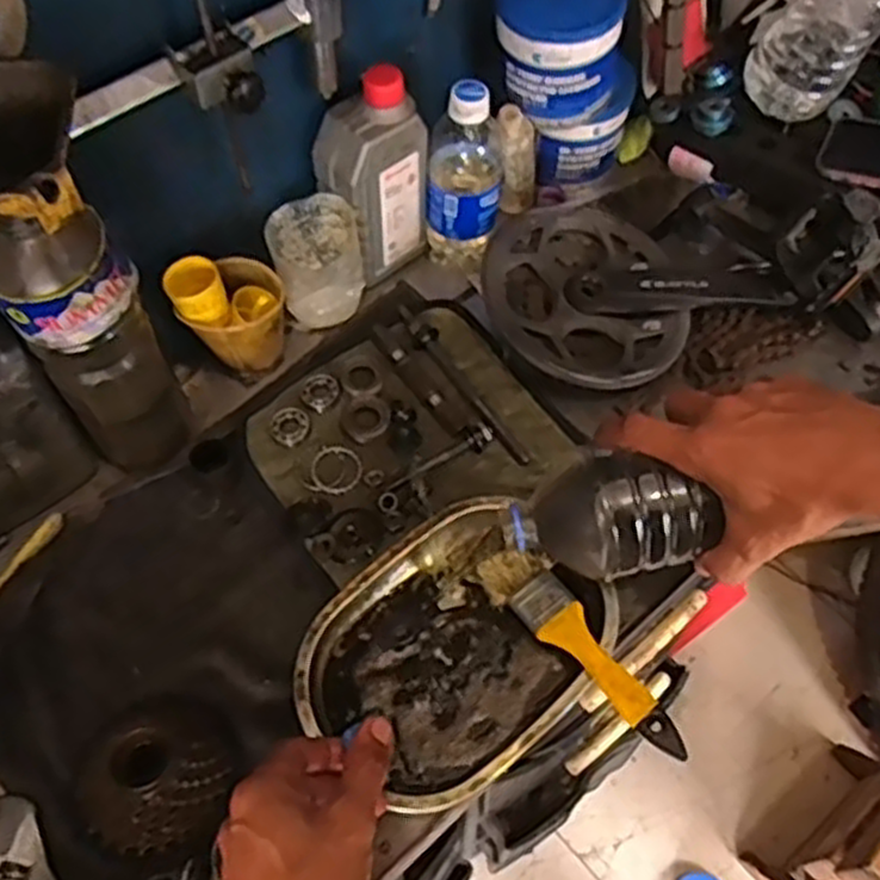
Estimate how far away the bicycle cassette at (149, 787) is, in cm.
55.0
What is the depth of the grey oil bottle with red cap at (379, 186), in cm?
72.0
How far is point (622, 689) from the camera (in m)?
0.554
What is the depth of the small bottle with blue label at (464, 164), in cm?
73.9
